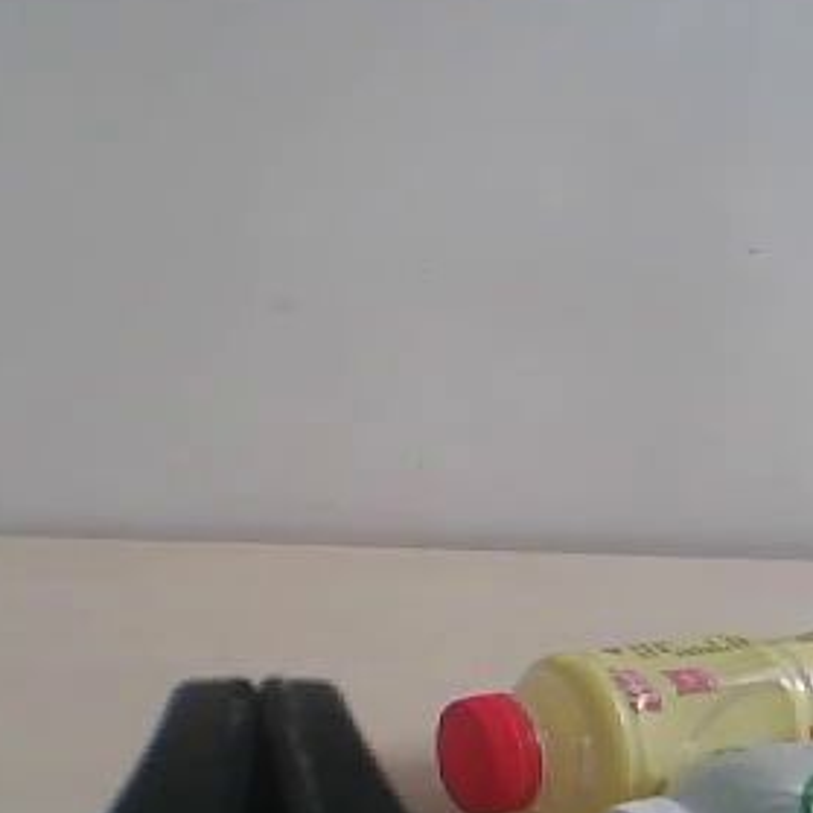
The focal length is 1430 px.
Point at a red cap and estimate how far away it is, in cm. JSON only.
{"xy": [488, 753], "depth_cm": 49.1}
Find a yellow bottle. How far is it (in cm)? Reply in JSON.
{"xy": [598, 729], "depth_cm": 48.8}
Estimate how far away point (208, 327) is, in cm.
69.3
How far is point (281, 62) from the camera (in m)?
0.652
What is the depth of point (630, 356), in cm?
73.4
